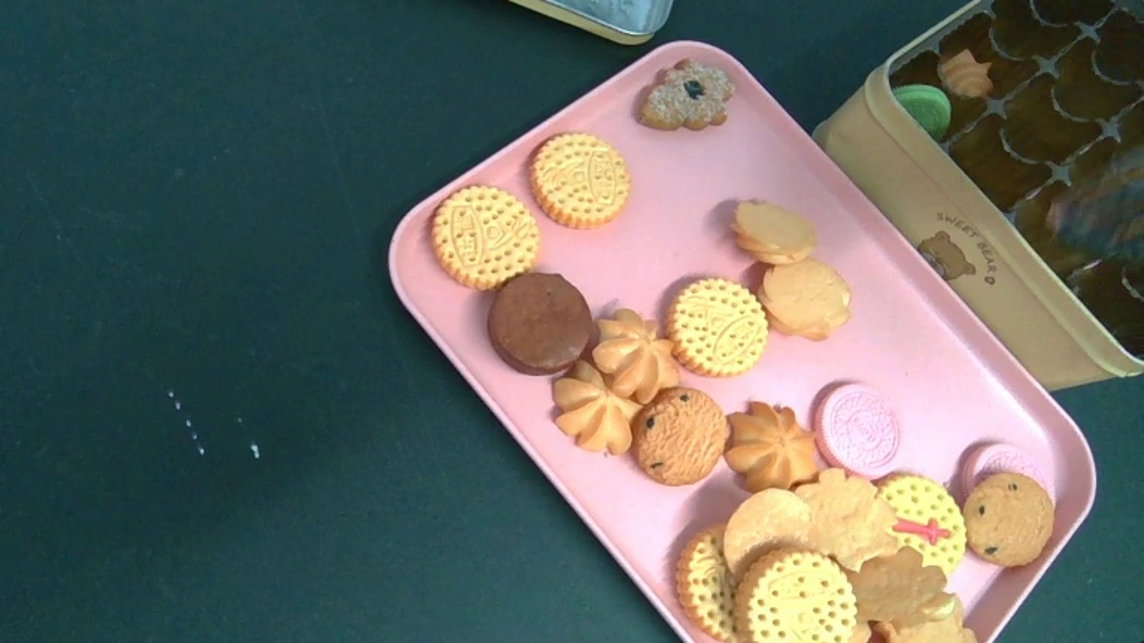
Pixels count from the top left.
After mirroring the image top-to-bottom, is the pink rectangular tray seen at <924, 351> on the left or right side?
right
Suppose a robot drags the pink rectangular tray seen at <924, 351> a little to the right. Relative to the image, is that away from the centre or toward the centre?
away from the centre
